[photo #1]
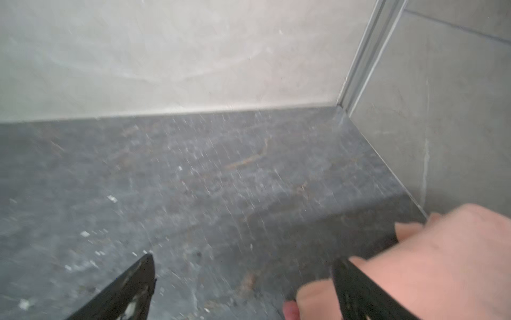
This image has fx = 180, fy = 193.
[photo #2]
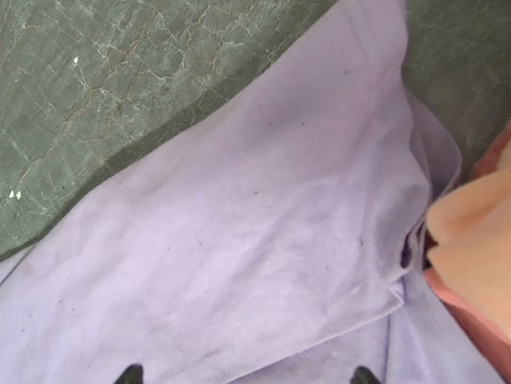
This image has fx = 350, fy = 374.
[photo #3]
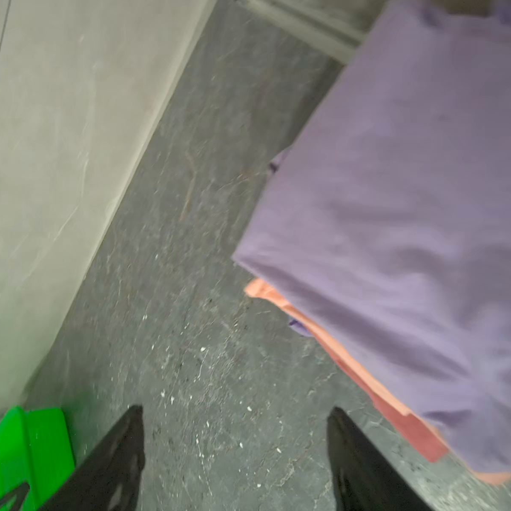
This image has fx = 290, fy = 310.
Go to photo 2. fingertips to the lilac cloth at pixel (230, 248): 4.5 inches
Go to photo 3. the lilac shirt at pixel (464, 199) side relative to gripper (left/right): right
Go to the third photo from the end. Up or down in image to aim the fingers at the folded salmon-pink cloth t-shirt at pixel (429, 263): down
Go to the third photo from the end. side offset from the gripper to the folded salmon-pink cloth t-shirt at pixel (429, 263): right: 5.7 inches
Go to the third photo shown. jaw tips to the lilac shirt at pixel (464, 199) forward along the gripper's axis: 3.7 inches
